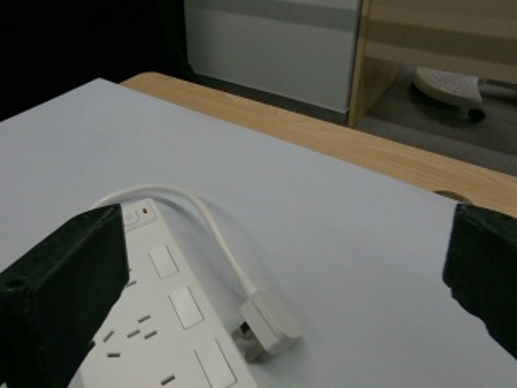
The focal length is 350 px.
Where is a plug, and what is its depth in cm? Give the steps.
Pixel: (270, 325)
Opposite edges: (243, 305), (281, 351)
Size in pixels = √((281 - 243)² + (351 - 305)²) = 60 px
Real size ≈ 3.5 cm
Distance = focal length · real size / size in pixels = 350 · 3.5 / 60 = 20.4 cm
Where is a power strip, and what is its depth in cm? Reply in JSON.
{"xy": [163, 346], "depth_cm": 20.9}
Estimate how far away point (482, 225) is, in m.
0.08
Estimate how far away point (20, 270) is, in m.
0.06
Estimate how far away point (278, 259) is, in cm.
28.5
